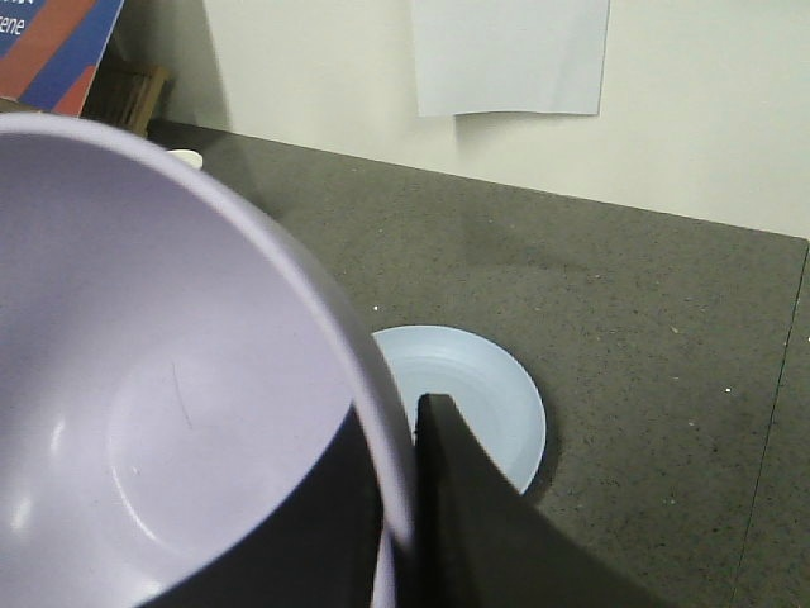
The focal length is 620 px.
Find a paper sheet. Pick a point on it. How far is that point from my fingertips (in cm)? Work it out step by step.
Where the fingertips would meet: at (405, 439), depth ≈ 12.0 cm
Paper sheet: at (490, 56), depth ≈ 70.9 cm
Forward = object depth - fingertip depth = 70.9 - 12.0 = 58.9 cm
Right of the fingertips ≈ 9.6 cm
Down from the fingertips ≈ -28.7 cm
Distance = √(forward² + right² + down²) = √(58.9² + 9.6² + (-28.7)²) = 66.2 cm
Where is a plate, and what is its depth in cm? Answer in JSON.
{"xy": [453, 361], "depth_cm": 58.5}
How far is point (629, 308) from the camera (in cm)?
62.8
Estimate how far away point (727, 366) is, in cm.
55.8
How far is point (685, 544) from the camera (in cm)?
44.3
